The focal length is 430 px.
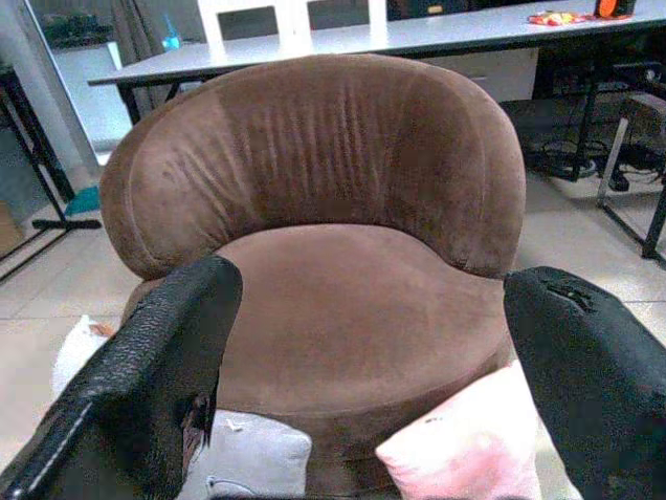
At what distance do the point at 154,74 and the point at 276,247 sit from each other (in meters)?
0.61

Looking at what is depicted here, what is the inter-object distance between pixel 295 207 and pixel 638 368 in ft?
3.17

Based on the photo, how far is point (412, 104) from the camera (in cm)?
88.1

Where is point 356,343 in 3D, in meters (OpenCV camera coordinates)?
(0.037, 0.146, 0.670)

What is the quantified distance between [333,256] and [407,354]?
0.29 meters

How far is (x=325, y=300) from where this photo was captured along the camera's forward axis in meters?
0.75

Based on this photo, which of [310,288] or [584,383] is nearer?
[584,383]

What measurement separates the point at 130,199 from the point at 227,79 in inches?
14.37

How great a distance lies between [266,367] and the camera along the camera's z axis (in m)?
0.66

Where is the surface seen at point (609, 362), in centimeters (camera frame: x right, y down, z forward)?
(4.4, 1.8, 6.6)

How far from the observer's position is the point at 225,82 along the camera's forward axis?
3.233ft

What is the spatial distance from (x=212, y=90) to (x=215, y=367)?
100.2 centimetres

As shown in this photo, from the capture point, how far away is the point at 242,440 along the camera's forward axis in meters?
0.57

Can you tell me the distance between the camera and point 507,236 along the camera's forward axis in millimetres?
742

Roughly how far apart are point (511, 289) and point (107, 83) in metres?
1.32

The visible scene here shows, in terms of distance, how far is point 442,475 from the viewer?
56.0 centimetres

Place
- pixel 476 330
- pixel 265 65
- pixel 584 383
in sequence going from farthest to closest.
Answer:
pixel 265 65
pixel 476 330
pixel 584 383

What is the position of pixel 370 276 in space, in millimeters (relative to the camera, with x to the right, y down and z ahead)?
(70, 49, 800)

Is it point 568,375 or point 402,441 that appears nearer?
point 568,375

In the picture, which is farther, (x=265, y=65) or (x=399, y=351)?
(x=265, y=65)

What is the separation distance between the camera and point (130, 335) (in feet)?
0.22

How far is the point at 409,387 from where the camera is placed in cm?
62.9

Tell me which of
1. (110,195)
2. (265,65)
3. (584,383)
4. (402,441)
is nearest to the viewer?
(584,383)
